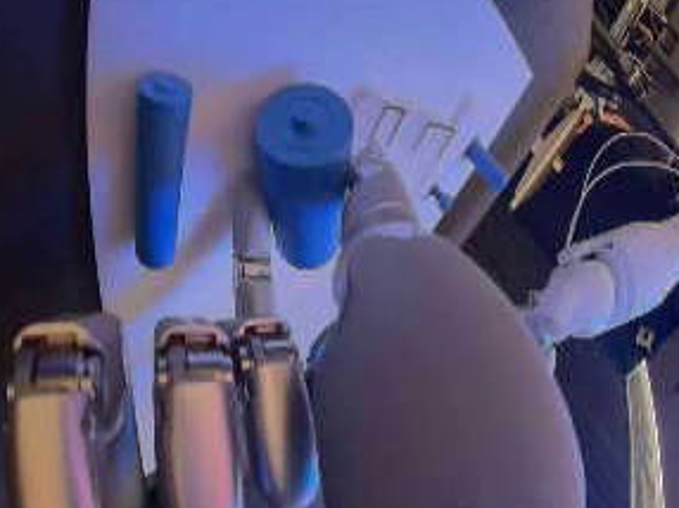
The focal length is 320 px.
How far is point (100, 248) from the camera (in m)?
0.094
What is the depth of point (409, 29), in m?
0.123
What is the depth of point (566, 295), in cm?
36.2
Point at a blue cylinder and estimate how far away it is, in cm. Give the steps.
Position in the image: (162, 167)
Endpoints: (163, 72), (163, 267)
Apparent size = 267 - 72 = 195 px
Real size ~ 4.9 cm
Depth = focal length * real size / apparent size = 320 * 4.9 / 195 = 8.0 cm
